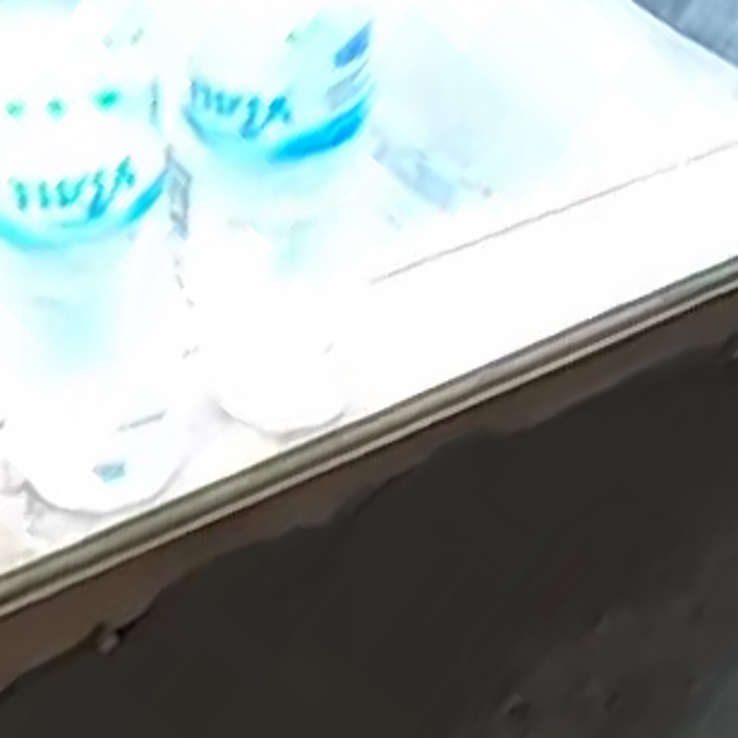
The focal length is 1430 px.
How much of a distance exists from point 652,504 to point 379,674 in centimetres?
22.6

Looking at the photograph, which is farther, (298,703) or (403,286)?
(298,703)

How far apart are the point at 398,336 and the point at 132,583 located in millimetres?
170

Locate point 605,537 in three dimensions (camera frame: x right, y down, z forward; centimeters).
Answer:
(14.3, 10.2, 85.6)

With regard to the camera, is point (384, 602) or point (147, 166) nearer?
point (147, 166)

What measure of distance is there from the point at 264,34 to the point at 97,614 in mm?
1528

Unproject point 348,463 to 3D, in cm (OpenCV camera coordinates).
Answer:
(-0.8, 3.7, 56.6)

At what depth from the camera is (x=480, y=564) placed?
0.892 metres

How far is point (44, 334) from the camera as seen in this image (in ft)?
1.727

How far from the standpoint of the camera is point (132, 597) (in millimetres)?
546

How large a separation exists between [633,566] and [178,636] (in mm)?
301

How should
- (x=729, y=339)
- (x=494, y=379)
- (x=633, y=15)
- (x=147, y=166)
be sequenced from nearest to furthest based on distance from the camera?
(x=147, y=166) → (x=494, y=379) → (x=729, y=339) → (x=633, y=15)

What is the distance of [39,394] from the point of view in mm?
536

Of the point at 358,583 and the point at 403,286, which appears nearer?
the point at 403,286

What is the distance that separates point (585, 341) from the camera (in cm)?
61.1

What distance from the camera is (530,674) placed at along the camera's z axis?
0.909 m

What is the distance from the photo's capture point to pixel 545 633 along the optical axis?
90.2cm

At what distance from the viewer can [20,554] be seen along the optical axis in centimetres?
51.6

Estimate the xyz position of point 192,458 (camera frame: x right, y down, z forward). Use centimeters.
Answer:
(-6.6, 3.4, 54.8)

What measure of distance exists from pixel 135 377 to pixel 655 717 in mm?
565

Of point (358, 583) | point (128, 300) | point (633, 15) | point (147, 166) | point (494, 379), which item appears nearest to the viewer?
point (147, 166)

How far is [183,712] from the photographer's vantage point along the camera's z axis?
0.950 m

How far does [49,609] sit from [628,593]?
1.492ft
